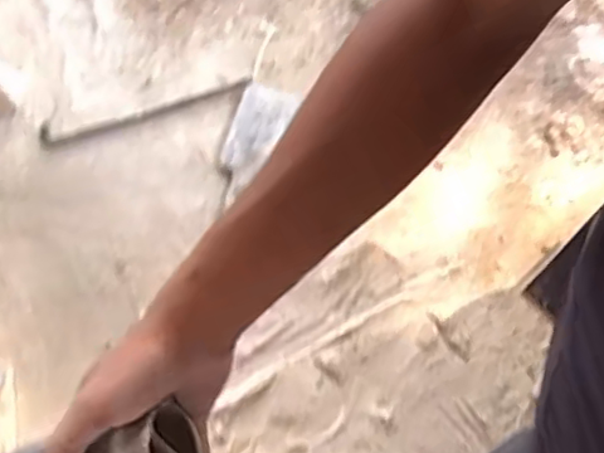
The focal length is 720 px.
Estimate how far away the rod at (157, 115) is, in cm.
77.4
